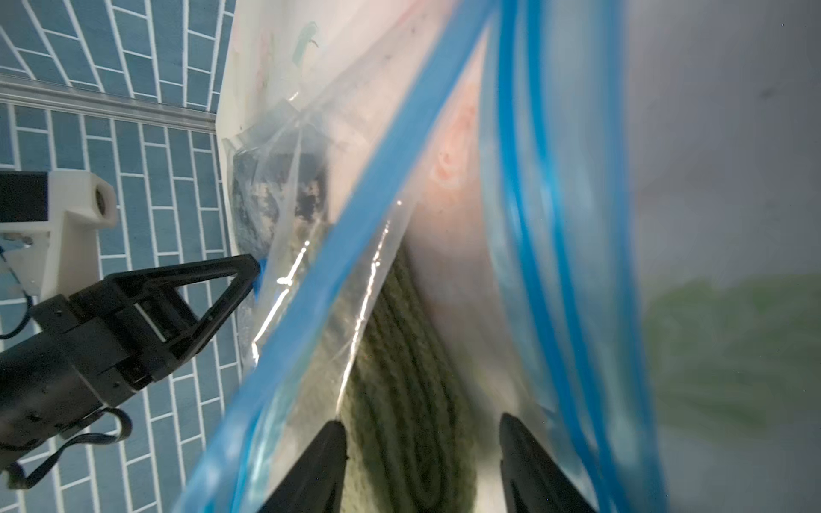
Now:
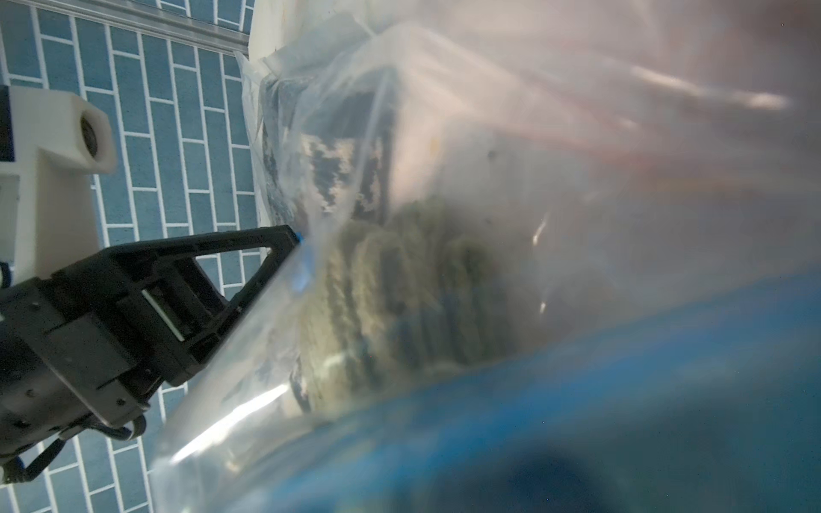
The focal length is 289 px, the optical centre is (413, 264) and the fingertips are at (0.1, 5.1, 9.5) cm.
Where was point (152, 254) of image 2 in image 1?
[144, 278]
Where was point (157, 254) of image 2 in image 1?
[147, 277]
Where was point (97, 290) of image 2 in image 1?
[101, 305]
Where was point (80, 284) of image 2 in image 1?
[90, 301]
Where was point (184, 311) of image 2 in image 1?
[166, 321]
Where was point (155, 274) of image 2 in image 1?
[145, 291]
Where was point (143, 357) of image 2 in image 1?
[134, 354]
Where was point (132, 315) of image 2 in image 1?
[127, 322]
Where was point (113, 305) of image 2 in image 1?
[112, 316]
